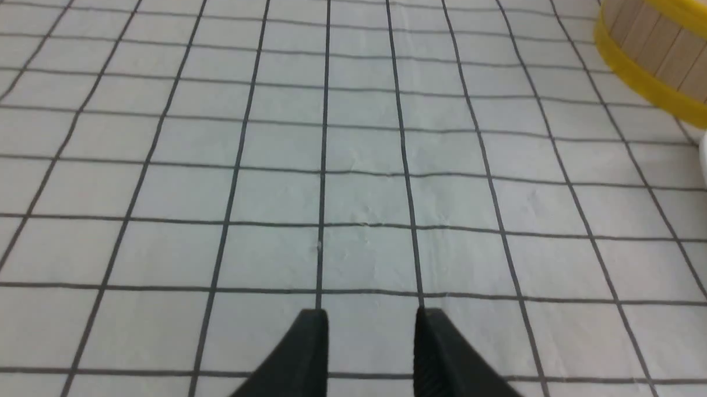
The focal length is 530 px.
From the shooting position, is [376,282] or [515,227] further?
[515,227]

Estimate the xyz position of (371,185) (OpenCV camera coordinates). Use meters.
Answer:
(0.010, -0.007, 0.291)

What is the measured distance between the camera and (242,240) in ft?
0.838

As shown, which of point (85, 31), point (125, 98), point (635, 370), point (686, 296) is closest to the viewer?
point (635, 370)

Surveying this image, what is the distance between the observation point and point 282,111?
1.077 feet

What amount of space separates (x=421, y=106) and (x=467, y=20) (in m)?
0.129

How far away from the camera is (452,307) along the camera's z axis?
0.788ft

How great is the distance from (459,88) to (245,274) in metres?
0.205

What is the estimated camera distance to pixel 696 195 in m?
0.308

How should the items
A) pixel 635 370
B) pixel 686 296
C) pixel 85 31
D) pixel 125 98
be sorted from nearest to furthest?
1. pixel 635 370
2. pixel 686 296
3. pixel 125 98
4. pixel 85 31

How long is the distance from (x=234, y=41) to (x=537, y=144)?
8.61 inches

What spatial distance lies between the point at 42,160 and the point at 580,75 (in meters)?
0.355

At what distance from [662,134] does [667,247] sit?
104 mm

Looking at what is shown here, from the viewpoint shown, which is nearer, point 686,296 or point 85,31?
point 686,296

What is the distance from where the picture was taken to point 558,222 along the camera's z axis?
0.284m

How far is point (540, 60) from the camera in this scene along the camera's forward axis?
0.398 meters

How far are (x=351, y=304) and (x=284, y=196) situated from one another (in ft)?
0.242

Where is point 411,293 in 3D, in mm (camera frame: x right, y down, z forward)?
(27, 44, 244)

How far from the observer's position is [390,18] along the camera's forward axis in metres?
0.420

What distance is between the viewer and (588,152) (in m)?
0.329

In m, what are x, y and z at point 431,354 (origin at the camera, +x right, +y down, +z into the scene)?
(0.014, 0.028, 0.095)

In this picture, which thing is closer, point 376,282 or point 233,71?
point 376,282

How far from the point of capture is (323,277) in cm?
24.5
